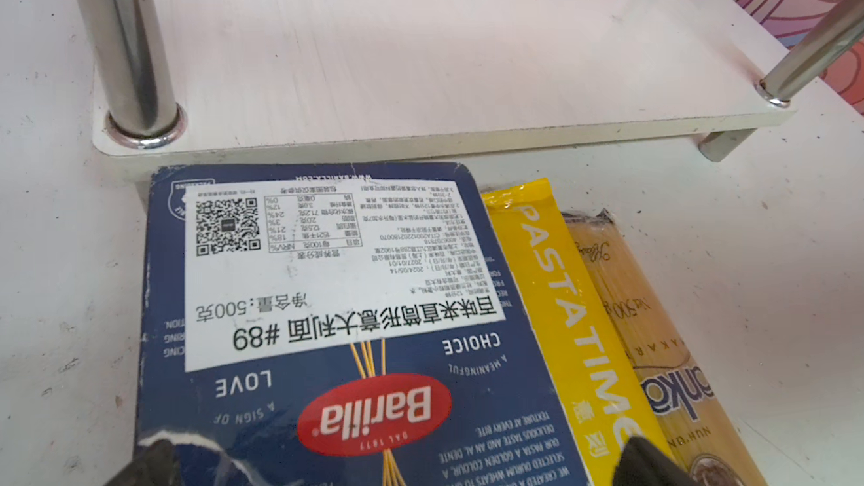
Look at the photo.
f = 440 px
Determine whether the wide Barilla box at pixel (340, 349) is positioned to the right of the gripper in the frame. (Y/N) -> N
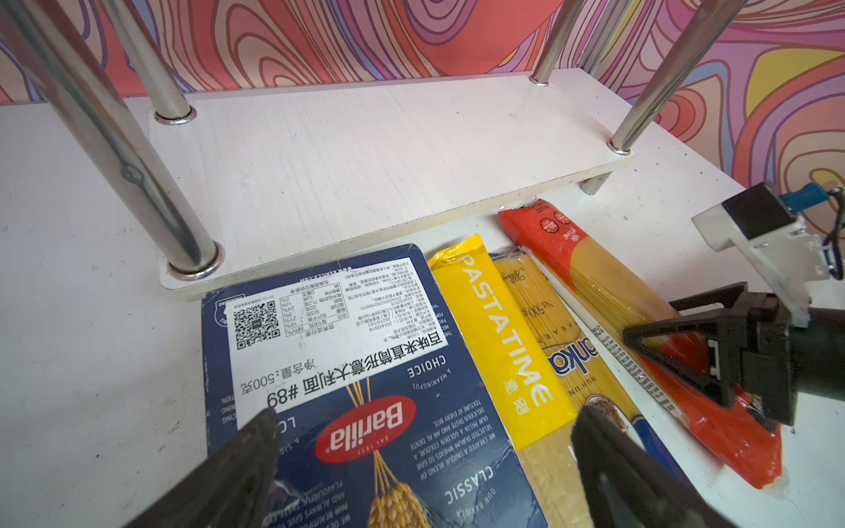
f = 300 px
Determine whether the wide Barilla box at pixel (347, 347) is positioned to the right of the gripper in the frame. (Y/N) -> N
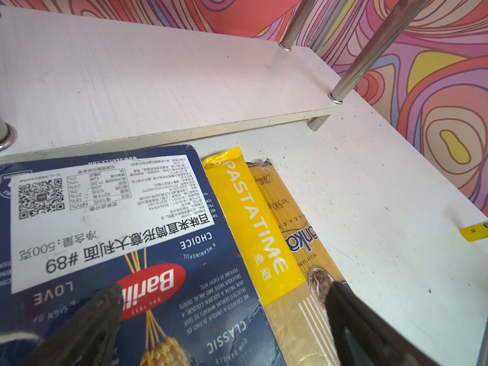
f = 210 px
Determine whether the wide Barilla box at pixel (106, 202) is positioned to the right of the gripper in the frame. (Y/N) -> N
